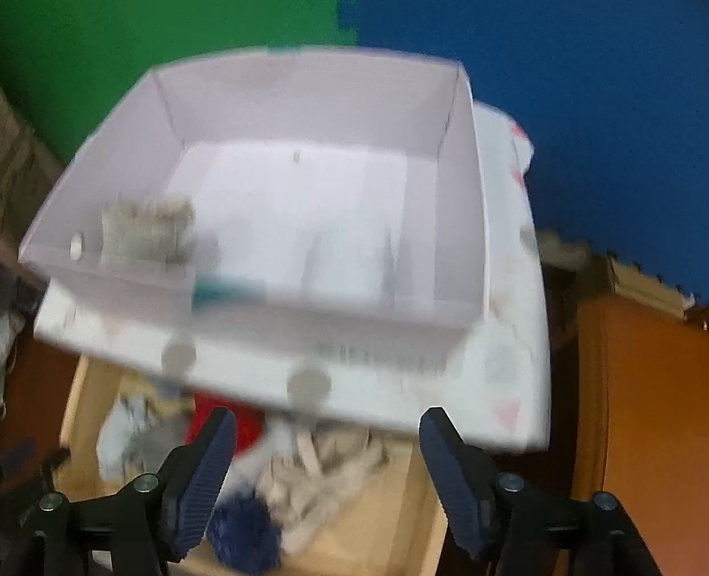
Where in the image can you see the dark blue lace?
[243,534]

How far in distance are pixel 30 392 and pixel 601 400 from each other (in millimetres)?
1153

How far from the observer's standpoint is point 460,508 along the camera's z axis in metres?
0.069

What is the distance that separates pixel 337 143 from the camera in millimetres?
345

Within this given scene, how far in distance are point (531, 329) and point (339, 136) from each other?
25.7 cm

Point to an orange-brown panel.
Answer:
(670, 437)

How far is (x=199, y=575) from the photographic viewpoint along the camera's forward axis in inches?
8.38

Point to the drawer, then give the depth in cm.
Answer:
(420,539), 26.6 cm

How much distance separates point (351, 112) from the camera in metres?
0.312

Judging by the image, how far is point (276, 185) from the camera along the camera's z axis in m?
0.320

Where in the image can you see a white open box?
(460, 210)

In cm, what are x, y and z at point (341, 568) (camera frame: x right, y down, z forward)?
(-0.7, 28.6, 27.5)

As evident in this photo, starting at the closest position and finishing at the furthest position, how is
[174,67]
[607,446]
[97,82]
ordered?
[607,446]
[174,67]
[97,82]

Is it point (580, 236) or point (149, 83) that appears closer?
point (149, 83)

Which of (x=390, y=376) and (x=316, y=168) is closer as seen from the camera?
(x=390, y=376)

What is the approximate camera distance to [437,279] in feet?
0.870

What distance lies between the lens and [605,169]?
42.2cm

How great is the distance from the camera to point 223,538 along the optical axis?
0.225 m

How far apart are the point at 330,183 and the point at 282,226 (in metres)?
0.064

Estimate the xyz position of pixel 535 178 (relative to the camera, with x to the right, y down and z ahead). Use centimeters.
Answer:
(28.3, -17.6, 48.0)

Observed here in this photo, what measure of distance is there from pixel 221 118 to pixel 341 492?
0.390 m
